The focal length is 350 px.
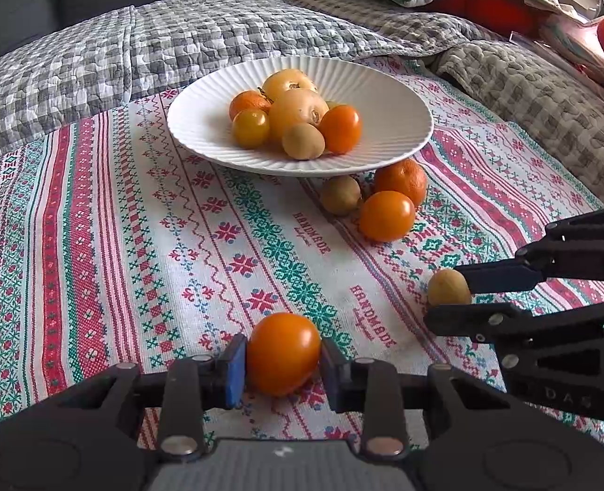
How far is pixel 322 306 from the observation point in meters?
0.186

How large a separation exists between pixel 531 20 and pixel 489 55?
0.899ft

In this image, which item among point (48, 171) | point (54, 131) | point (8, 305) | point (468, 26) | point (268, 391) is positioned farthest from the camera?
point (468, 26)

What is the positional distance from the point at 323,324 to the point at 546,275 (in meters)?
0.123

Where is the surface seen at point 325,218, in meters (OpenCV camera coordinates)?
(0.016, -0.019, 0.236)

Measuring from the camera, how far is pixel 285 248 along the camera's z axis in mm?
214

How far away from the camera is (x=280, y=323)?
143mm

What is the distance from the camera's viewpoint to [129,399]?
0.074 meters

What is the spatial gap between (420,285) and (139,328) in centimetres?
16.1

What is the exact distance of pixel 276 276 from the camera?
0.201 m

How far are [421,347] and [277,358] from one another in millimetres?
83

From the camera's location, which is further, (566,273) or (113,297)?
(113,297)

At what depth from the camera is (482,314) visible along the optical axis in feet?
0.471

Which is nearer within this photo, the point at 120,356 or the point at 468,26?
the point at 120,356

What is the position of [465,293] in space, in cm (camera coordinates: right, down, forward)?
(9.0, 2.5, 17.6)

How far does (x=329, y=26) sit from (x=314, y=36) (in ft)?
0.137

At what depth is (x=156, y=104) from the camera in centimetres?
33.7

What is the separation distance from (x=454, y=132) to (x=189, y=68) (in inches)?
11.70

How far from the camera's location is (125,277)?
189 mm

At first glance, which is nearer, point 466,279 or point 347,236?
point 466,279

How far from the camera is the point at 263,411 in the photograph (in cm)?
14.5

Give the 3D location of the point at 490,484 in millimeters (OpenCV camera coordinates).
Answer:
(34, 40, 43)

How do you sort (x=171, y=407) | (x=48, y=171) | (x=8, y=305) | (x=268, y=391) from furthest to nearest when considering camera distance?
(x=48, y=171) > (x=8, y=305) > (x=268, y=391) > (x=171, y=407)
